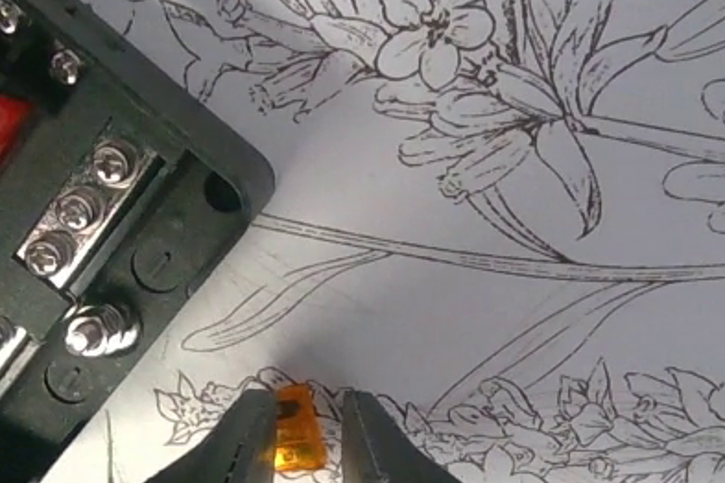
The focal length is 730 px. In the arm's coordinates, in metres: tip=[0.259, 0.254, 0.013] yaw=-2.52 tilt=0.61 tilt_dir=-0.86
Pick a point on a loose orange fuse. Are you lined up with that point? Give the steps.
Loose orange fuse: pixel (297, 432)
Where the gripper would land if lowered straight down: (293, 399)
Error right in the picture: about 0.001 m
Error up in the picture: about -0.007 m
Picture right, in the arm's axes = (cos(yaw), sin(yaw)) = (cos(-2.52), sin(-2.52)) = (-0.813, -0.582)
Picture up, in the arm's axes = (-sin(yaw), cos(yaw)) = (0.582, -0.813)
Move = error right * picture right + error up * picture up = 0.001 * (-0.813, -0.582) + (-0.007) * (0.582, -0.813) = (-0.005, 0.005) m
Goal = tip + move = (0.259, 0.254) + (-0.005, 0.005) = (0.254, 0.259) m
Length of the move = sqrt((-0.005)^2 + 0.005^2) = 0.007 m
Lined up (within 0.02 m)? 0.007 < 0.02, so yes
